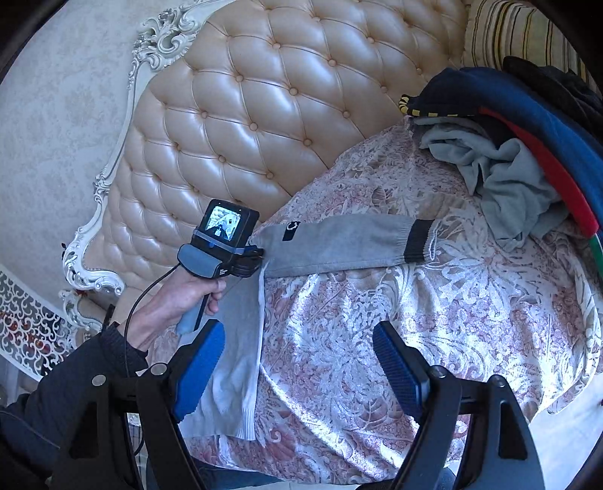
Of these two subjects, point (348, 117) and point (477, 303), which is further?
point (348, 117)

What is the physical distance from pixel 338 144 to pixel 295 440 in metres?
0.670

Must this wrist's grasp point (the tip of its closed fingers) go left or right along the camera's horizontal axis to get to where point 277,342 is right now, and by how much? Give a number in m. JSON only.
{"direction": "left", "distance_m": 0.033}

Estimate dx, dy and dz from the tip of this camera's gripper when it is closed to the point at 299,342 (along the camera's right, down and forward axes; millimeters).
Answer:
(-1, 74, 167)

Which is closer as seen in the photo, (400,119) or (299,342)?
(299,342)

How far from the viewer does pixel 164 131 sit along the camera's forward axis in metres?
0.524

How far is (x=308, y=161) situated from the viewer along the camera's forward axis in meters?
0.618

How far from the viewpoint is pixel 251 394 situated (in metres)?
0.286

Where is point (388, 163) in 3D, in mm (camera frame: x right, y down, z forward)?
(175, -187, 396)

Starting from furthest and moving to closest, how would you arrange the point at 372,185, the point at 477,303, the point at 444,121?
1. the point at 372,185
2. the point at 444,121
3. the point at 477,303

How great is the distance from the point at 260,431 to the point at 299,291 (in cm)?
21.8

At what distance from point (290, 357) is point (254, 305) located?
144 millimetres

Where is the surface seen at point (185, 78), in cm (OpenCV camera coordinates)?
(-31.9, -51.4, 44.3)

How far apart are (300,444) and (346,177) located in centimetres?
48.6

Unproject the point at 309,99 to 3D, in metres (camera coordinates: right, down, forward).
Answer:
(0.028, -0.423, 0.501)

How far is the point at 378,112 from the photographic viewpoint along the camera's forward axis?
0.523 meters

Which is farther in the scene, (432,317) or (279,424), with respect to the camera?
(279,424)

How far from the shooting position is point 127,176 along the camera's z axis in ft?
1.985

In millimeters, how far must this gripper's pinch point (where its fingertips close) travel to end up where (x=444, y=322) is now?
158

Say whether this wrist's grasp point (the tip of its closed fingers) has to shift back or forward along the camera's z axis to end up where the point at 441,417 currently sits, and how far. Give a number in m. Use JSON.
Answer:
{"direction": "back", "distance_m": 0.082}

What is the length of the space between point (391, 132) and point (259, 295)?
47.2 cm

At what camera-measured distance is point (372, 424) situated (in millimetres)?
183

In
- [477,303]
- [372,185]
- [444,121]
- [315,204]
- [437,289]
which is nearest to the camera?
[477,303]

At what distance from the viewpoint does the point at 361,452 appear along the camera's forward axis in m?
0.166

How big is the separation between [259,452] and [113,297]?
1.094 m

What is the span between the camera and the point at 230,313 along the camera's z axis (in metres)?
0.457

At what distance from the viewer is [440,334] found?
186mm
